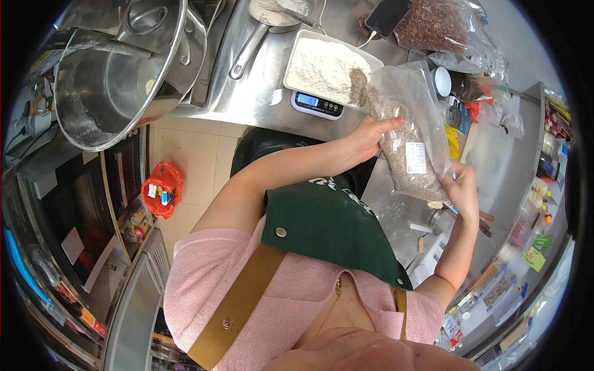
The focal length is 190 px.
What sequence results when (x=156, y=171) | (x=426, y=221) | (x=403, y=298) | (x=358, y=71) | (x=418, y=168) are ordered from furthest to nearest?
(x=156, y=171)
(x=426, y=221)
(x=358, y=71)
(x=418, y=168)
(x=403, y=298)

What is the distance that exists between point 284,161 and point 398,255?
989 millimetres

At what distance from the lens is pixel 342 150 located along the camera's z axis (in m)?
0.318

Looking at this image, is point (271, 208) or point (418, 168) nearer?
point (271, 208)

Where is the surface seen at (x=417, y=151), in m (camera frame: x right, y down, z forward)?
(0.239, -0.077, 0.292)

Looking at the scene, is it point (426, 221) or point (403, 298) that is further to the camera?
point (426, 221)

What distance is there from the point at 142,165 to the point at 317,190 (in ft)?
4.549

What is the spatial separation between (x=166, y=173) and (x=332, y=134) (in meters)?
1.111

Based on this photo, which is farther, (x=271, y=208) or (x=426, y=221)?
(x=426, y=221)

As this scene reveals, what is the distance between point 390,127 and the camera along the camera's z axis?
295mm

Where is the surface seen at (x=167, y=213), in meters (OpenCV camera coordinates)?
(-0.901, 0.151, 1.175)

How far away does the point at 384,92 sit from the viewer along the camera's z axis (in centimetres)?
29.7

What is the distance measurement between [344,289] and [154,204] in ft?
4.643

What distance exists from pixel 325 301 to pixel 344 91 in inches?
15.33

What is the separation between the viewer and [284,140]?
1.767 ft

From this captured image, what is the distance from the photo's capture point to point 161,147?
1160mm

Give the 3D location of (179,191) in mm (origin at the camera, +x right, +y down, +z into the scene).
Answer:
(-754, -6, 1142)

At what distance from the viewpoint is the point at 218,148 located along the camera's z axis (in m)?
1.260

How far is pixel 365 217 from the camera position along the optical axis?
26.9 centimetres

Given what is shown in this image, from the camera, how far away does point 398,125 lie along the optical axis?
29.0 centimetres

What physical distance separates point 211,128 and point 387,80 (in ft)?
3.917

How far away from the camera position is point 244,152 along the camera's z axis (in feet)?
1.927

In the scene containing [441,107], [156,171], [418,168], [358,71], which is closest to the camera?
[418,168]
